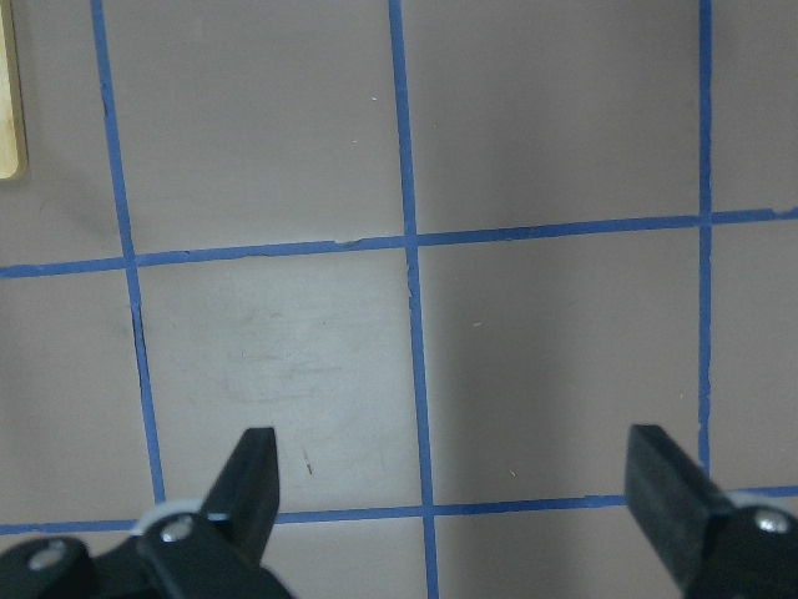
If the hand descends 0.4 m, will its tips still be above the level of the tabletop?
no
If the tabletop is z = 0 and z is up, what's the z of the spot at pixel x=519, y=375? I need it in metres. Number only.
0.000
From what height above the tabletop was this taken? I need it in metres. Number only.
0.480
